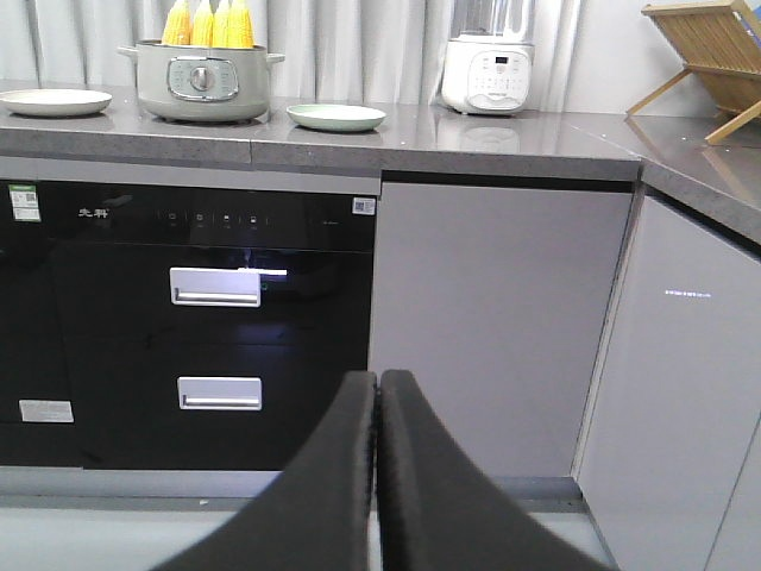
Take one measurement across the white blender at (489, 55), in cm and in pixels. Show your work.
Real span ~ 20.4 cm
Opposite edges: (446, 51), (531, 59)
Span in pixels = sqrt((531 - 446)**2 + (59 - 51)**2) = 85 px
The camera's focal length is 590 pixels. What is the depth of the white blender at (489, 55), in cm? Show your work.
Depth = focal length * real span / span in pixels = 590 * 20.4 / 85 = 141.6 cm
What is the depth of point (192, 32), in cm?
118.2
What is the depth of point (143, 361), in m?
1.173
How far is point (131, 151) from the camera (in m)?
1.001
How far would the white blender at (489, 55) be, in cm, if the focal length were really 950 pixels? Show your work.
Depth = focal length * real span / span in pixels = 950 * 20.4 / 85 = 228.0 cm
